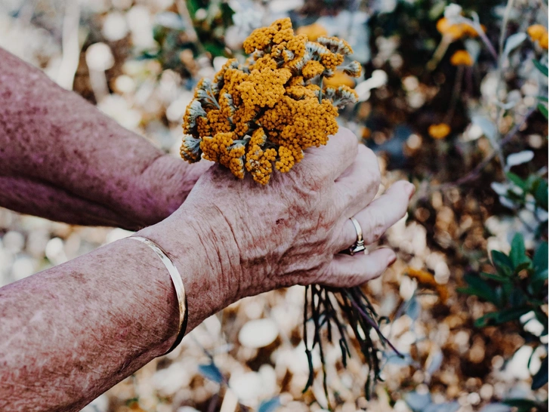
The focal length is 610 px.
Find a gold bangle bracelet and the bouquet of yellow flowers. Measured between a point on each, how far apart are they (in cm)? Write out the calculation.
Gold bangle bracelet: at (176, 286), depth ≈ 31.0 cm
Bouquet of yellow flowers: at (276, 139), depth ≈ 32.2 cm
Offset in the image plane ≈ 9.2 cm
Depth offset = 32.2 − 31.0 = 1.2 cm
Distance = √(offset in the image plane² + depth offset²) = √(9.2² + 1.2²) = 9.3 cm
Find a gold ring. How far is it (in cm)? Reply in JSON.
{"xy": [359, 239], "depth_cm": 38.4}
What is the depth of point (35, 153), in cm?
40.7
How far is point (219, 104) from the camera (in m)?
0.330
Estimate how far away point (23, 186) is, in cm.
43.4
